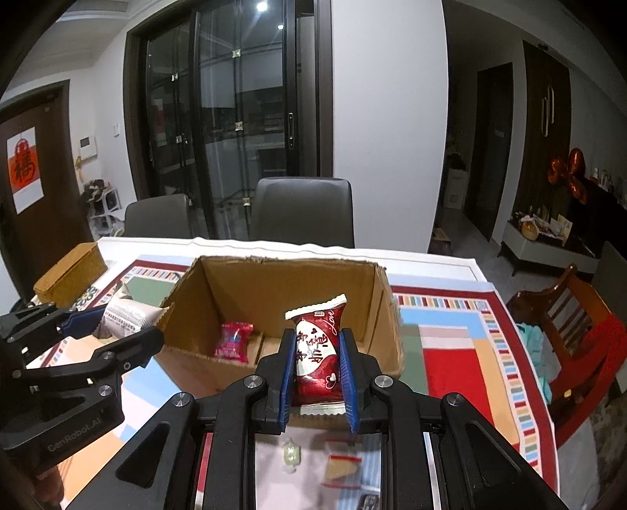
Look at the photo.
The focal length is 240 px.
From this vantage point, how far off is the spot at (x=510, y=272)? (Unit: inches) 67.7 in
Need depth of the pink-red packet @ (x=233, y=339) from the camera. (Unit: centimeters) 31.3 cm
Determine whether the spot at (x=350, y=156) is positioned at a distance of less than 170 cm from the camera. Yes
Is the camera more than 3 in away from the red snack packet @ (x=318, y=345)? Yes
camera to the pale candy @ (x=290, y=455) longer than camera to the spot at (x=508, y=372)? No
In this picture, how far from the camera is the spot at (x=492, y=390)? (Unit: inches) 10.0 in
